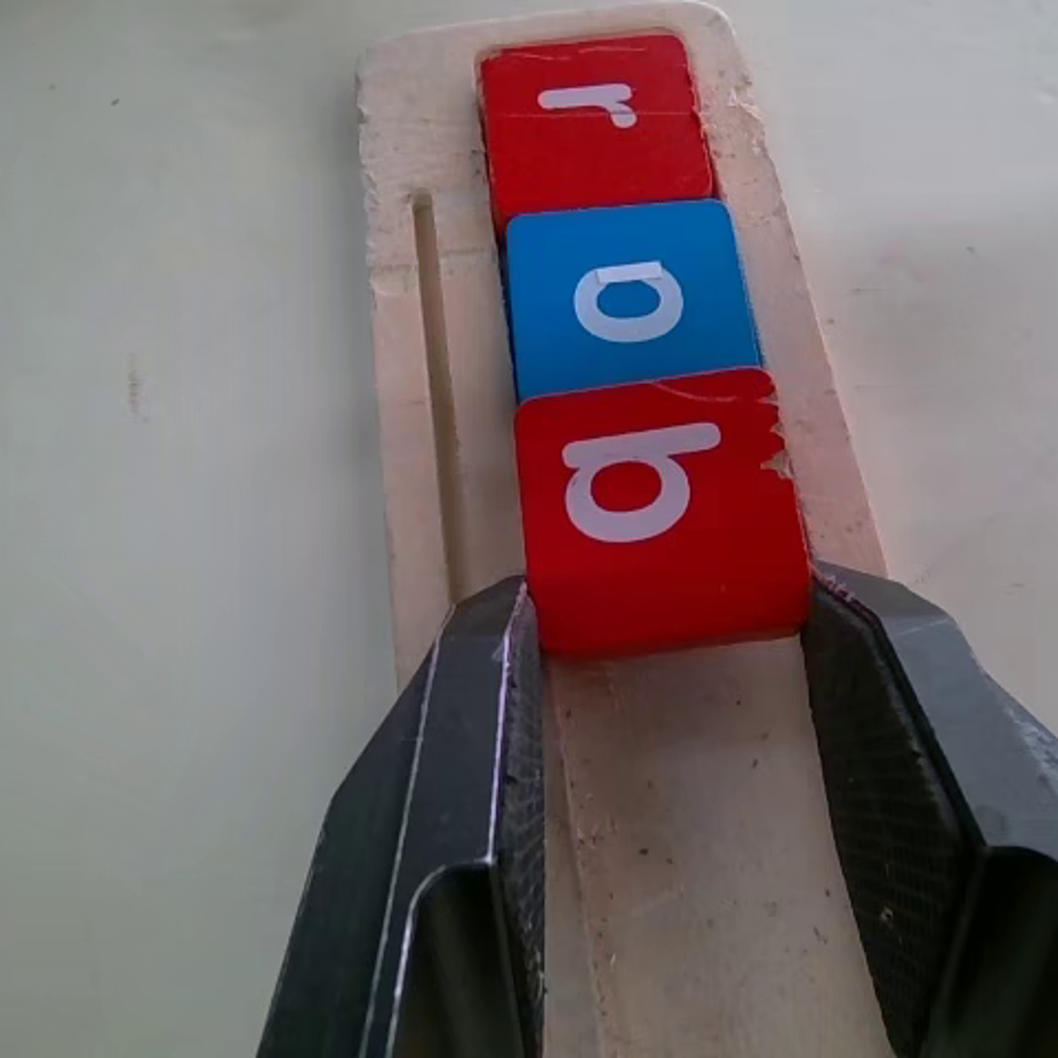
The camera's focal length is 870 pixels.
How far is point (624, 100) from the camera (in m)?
0.121
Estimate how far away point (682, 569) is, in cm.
8.9
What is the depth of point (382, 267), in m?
0.118
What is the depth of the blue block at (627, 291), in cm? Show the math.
Actual span: about 2.9 cm
Endpoints: (510, 309), (741, 275)
Span in the image = sqrt((741 - 510)^2 + (309 - 275)^2) = 233 px
Depth = focal length * actual span / span in the image = 870 * 2.9 / 233 = 10.8 cm
